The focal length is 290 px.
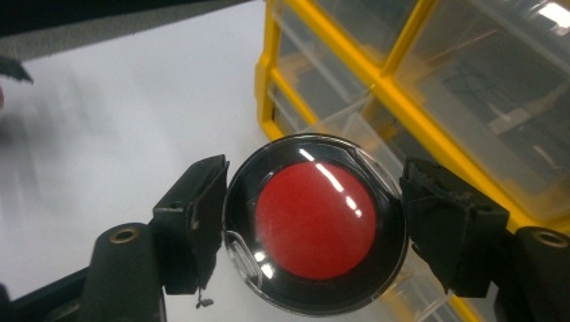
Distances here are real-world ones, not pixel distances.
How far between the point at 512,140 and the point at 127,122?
0.422m

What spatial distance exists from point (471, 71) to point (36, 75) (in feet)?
1.773

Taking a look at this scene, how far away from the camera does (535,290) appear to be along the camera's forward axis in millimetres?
52

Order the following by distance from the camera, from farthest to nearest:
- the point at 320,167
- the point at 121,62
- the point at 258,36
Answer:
the point at 258,36 > the point at 121,62 > the point at 320,167

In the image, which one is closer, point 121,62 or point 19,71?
point 19,71

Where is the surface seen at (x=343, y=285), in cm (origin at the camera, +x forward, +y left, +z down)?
(7.2, -1.5, 3.0)

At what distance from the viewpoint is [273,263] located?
76mm

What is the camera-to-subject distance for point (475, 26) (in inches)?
5.49

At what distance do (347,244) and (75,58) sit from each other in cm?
53.3

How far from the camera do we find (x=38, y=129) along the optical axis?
15.07 inches

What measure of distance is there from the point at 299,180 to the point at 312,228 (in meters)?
0.015

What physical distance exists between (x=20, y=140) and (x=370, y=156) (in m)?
0.464

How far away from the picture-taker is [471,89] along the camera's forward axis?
153 millimetres

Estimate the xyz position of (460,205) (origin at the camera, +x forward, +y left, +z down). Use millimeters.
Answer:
(68, -41, 10)

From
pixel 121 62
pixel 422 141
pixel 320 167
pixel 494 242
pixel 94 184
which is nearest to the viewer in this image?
pixel 494 242

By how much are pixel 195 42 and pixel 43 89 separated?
0.231 meters

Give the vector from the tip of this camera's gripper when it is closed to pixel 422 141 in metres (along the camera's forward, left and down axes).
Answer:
(0.069, -0.077, -0.021)

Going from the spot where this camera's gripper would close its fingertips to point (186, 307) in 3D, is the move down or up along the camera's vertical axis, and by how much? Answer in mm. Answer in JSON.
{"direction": "down", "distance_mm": 144}

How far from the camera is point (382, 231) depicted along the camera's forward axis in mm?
78

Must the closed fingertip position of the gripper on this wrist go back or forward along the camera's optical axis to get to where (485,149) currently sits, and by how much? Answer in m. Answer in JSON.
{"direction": "forward", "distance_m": 0.046}

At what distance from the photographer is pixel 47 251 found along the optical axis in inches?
12.38

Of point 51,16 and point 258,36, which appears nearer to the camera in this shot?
point 258,36

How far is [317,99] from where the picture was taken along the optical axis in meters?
0.268

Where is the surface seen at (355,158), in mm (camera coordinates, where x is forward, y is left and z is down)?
(89, -22, -1)

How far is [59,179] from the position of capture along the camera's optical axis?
354 mm

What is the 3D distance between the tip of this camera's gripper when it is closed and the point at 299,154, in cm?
2.5

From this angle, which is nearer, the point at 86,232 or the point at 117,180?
the point at 86,232
